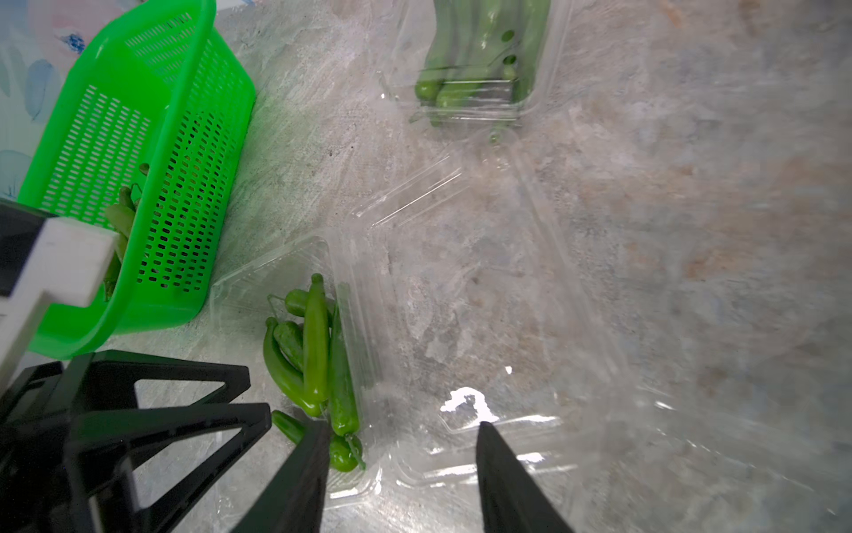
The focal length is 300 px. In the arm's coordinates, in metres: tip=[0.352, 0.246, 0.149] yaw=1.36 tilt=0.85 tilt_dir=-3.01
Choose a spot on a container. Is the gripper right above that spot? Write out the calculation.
Container: pixel (457, 73)
Going straight down, the gripper lands at: (475, 401)
Error right in the picture ≈ 0.007 m (measured in the arm's xy plane; from this camera angle, the point appears left of the landing spot)
Error up in the picture ≈ 0.233 m
Picture right, in the arm's axes = (cos(yaw), sin(yaw)) = (cos(1.36), sin(1.36)) = (0.209, 0.978)
Picture up, in the arm's axes = (-sin(yaw), cos(yaw)) = (-0.978, 0.209)
Move = error right × picture right + error up × picture up = 0.007 × (0.209, 0.978) + 0.233 × (-0.978, 0.209) = (-0.226, 0.056) m
Goal = tip + move = (0.352, 0.246) + (-0.226, 0.056) = (0.126, 0.302) m
Length of the move = √((-0.226)² + 0.056²) = 0.233 m
Lined up (within 0.02 m)? 0.233 ≥ 0.02, so no
